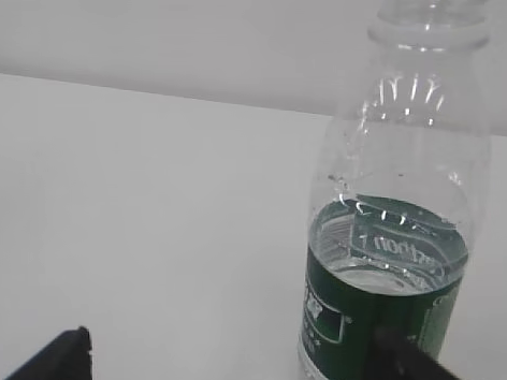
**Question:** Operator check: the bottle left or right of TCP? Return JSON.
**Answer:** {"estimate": "right"}

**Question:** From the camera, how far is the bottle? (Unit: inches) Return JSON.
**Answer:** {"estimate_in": 18.4}

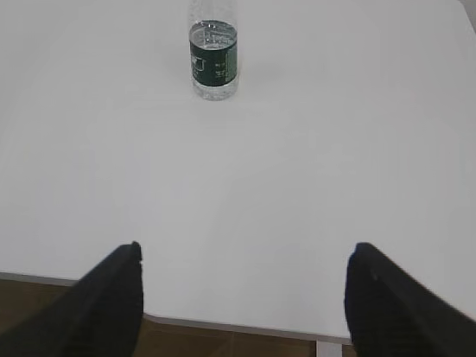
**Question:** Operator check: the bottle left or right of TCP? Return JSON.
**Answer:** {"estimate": "left"}

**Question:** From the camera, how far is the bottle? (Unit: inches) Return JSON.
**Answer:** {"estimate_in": 18.2}

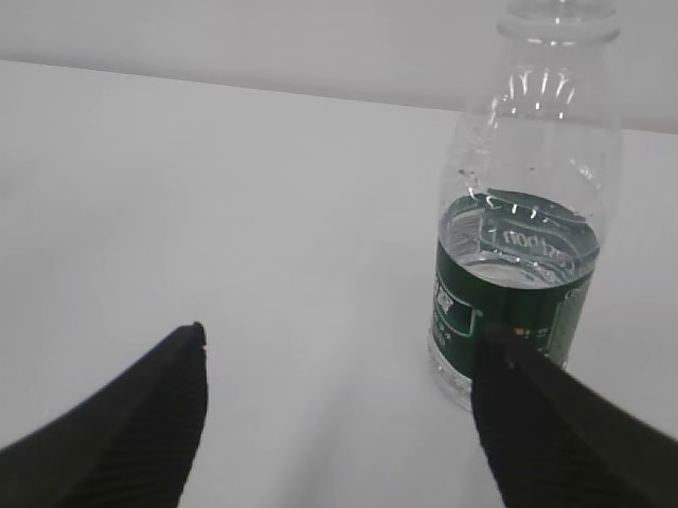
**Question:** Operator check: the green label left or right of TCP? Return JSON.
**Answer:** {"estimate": "right"}

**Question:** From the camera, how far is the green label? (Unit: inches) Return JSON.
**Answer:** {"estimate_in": 6.8}

